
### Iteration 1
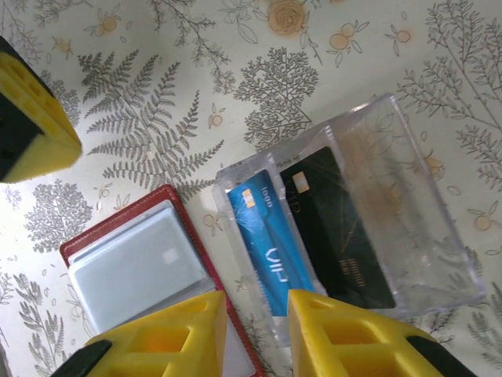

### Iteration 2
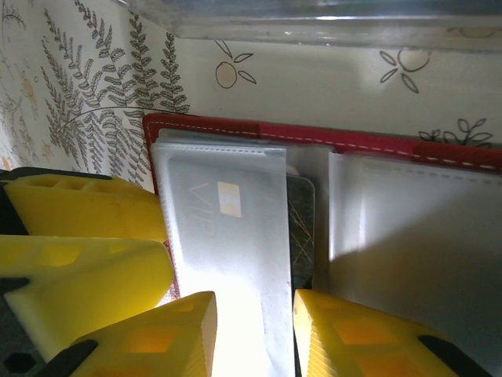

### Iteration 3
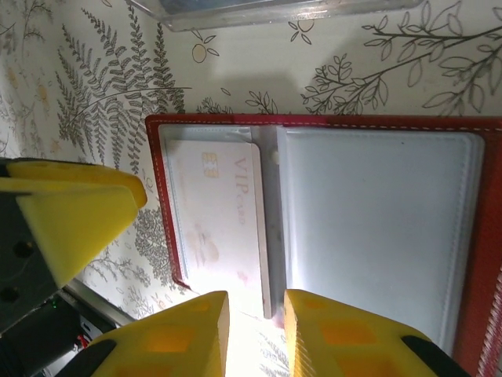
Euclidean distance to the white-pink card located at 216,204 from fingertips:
61 millimeters
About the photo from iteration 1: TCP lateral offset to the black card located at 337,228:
right 44 millimeters
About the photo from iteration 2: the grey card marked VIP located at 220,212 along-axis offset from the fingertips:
19 millimeters
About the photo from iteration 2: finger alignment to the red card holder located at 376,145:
right 28 millimeters and up 51 millimeters
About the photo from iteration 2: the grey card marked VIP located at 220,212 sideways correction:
left 12 millimeters
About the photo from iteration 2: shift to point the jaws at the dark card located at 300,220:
right 12 millimeters and up 28 millimeters
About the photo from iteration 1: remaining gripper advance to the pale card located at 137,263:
105 millimeters
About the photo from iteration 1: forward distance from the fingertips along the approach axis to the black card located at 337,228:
67 millimeters
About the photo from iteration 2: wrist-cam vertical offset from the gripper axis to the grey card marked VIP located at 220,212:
up 22 millimeters
